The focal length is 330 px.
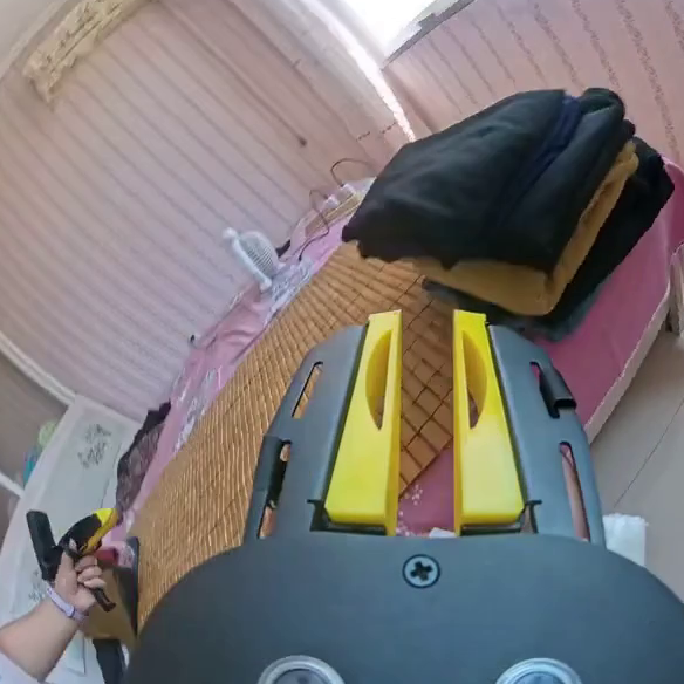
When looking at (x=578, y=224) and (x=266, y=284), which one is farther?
(x=266, y=284)

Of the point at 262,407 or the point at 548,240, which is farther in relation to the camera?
the point at 262,407

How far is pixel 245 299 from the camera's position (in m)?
1.698

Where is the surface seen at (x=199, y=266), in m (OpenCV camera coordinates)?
(-0.912, -0.450, 1.991)

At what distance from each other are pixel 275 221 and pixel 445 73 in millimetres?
1327

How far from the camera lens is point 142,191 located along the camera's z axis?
170.6 cm

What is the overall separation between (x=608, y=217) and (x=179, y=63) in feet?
7.561

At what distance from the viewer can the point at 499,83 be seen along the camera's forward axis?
86.6 cm

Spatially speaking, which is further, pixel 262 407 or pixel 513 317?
pixel 262 407

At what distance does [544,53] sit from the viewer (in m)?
0.629

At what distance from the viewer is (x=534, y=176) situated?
0.705ft

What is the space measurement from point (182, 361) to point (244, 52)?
1.970m

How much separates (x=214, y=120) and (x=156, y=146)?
15.01 inches

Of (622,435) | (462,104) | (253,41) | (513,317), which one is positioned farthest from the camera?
(253,41)

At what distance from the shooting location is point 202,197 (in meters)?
1.835

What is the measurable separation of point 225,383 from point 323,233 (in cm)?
69.1

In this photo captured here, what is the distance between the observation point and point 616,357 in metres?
0.362

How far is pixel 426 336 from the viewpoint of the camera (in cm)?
46.4

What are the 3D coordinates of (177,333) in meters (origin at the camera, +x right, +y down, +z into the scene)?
(-1.092, -0.042, 2.089)

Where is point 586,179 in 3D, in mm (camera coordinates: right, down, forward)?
(193, -133, 195)

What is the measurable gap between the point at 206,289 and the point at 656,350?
2.247 meters

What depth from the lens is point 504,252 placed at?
9.26 inches

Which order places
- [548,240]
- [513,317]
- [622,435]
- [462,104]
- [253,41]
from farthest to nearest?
[253,41] → [462,104] → [622,435] → [513,317] → [548,240]
